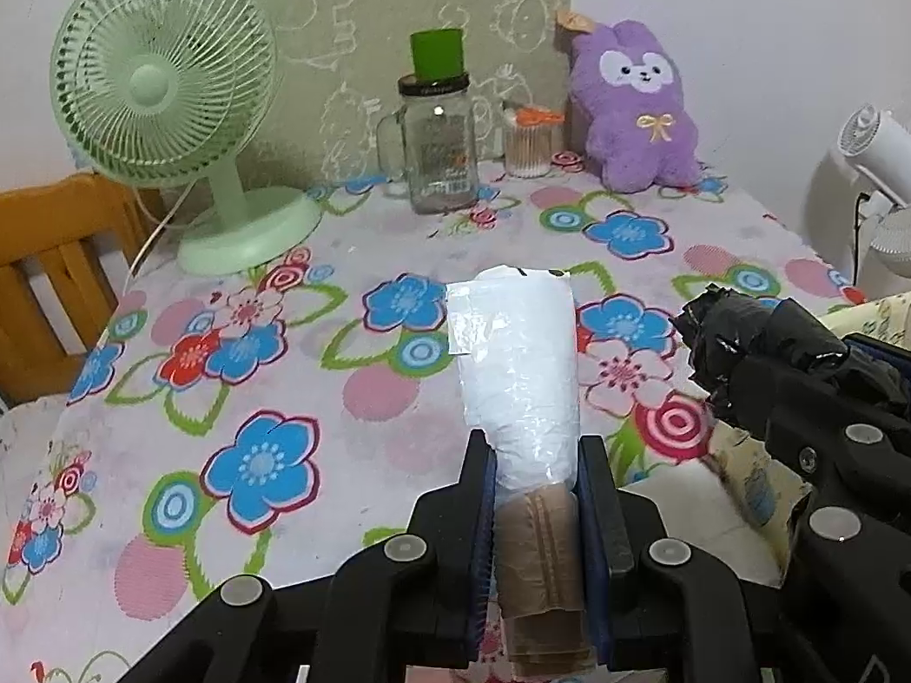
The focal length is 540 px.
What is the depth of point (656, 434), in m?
0.314
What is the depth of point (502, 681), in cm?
19.9
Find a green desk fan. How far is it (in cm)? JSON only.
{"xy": [165, 53], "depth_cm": 31.1}
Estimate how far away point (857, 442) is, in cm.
7.5
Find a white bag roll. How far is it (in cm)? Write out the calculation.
Pixel: (512, 324)
Opposite edges: (463, 390), (576, 377)
Span in pixels = √((576 - 463)² + (390 - 377)²) = 114 px
Real span ≈ 2.5 cm
Distance from the camera = focal length · real span / span in pixels = 540 · 2.5 / 114 = 11.8 cm
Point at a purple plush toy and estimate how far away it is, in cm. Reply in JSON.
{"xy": [643, 135], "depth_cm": 55.8}
